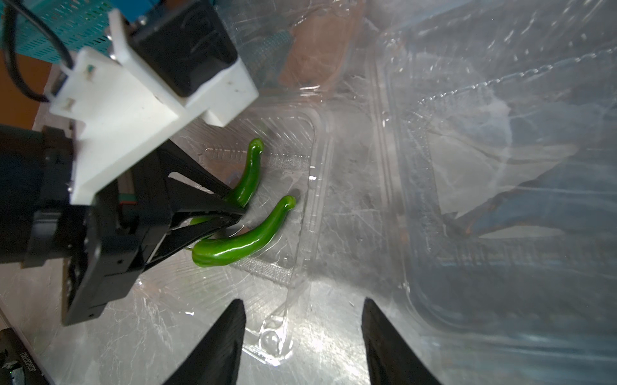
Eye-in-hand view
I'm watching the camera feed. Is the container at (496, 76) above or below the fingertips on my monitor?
Above

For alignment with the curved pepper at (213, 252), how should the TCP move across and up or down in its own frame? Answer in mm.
Left 74 millimeters and down 35 millimeters

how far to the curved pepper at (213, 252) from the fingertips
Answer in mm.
~111 millimeters

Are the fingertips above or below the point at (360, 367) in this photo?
Above

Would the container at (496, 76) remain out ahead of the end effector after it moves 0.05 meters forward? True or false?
True

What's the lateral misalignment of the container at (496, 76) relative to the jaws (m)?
Right 0.121 meters

